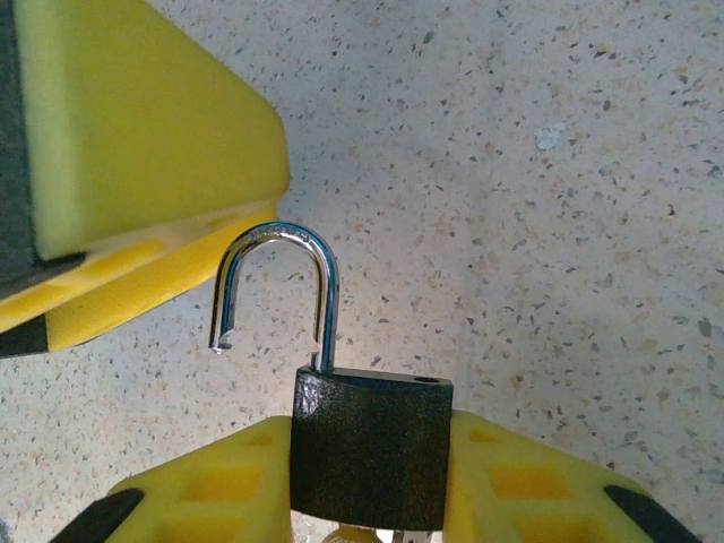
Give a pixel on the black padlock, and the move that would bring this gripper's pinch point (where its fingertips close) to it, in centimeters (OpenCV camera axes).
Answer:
[372,441], offset (0.0, -0.3, -0.9)

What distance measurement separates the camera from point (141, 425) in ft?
0.63

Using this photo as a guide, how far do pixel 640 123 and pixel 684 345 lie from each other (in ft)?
0.22

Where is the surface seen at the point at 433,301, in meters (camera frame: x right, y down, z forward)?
(0.024, 0.009, 0.151)

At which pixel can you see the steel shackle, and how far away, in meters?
[276, 284], 0.178 meters

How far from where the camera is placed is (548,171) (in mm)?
144

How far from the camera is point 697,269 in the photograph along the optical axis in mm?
123

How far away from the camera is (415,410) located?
0.276 ft

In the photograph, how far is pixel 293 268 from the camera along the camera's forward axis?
17.6 cm

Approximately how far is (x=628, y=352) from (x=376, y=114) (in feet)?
0.40

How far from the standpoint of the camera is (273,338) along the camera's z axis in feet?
0.57

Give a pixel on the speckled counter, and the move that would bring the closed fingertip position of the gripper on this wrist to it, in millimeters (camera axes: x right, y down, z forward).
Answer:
[587,225], offset (68, -50, 43)

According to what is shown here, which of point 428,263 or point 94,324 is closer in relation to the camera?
point 94,324

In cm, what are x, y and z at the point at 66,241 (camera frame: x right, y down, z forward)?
(-3.0, -0.3, 4.4)

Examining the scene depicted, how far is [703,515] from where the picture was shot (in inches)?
4.44

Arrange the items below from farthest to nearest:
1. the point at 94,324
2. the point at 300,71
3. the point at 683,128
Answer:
1. the point at 300,71
2. the point at 683,128
3. the point at 94,324

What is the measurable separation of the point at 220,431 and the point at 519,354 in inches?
4.66

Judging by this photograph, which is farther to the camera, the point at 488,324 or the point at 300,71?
the point at 300,71

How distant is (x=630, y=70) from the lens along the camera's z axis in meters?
0.14

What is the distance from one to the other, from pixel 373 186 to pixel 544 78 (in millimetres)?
69
